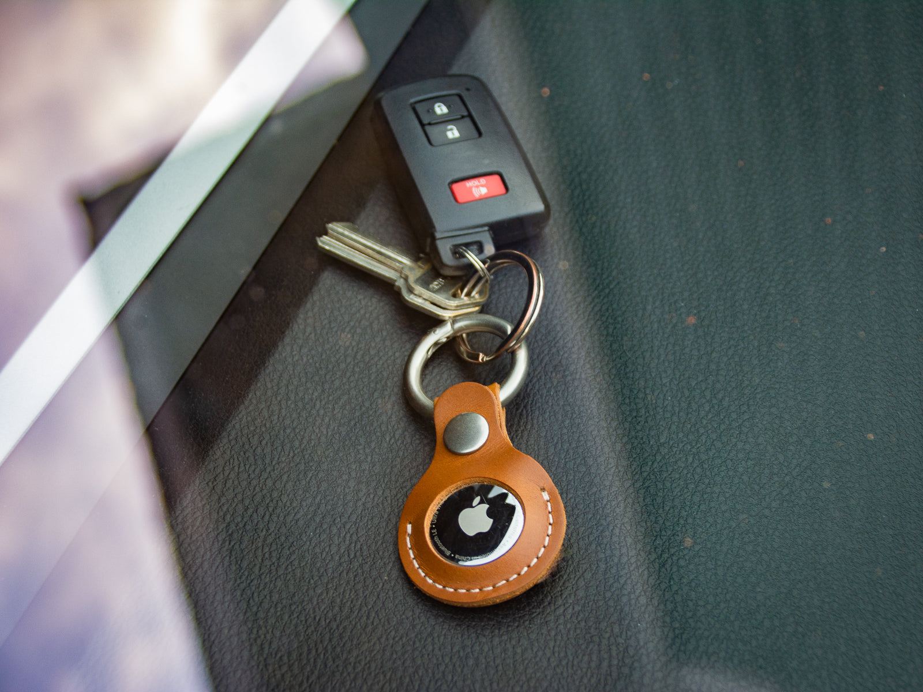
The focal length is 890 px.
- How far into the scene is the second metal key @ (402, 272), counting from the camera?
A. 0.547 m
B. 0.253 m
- B
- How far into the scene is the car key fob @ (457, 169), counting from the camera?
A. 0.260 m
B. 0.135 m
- A
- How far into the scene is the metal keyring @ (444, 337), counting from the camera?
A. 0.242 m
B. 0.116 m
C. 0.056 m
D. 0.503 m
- A
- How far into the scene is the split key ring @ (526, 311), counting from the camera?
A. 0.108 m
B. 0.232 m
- B
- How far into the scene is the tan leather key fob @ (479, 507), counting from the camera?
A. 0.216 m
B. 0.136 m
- A
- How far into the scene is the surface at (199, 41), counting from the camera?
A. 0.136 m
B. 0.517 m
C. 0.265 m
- C
